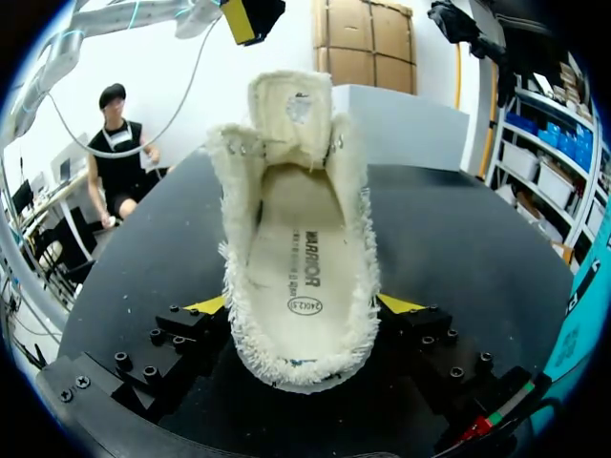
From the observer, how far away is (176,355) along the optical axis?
2.01 inches

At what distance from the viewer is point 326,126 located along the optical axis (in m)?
0.140

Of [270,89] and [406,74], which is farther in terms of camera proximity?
[406,74]

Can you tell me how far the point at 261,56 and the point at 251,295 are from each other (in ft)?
5.205

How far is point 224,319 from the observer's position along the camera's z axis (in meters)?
0.080

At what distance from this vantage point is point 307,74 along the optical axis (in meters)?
0.127

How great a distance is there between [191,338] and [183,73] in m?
1.737

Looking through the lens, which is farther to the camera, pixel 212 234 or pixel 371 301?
pixel 212 234

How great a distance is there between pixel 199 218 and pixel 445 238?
268 mm

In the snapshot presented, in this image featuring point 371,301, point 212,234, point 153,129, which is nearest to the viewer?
point 371,301

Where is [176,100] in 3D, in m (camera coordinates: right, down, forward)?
(-0.998, -0.969, 1.098)

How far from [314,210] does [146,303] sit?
15.4cm

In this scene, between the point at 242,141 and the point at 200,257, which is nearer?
the point at 242,141

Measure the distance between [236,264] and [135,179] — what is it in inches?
51.37

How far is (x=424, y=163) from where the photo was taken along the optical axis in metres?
0.345

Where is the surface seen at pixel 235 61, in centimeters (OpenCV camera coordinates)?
(-50.3, -118.0, 102.6)

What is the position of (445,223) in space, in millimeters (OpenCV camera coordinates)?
(161, -3, 193)

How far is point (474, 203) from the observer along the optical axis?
9.30 inches

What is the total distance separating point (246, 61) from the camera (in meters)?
1.044

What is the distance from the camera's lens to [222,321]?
79 millimetres

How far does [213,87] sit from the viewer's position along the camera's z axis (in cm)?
111.3

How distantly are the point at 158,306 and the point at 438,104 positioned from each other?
1.605 ft

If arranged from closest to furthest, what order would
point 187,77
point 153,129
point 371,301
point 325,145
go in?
point 371,301
point 325,145
point 187,77
point 153,129
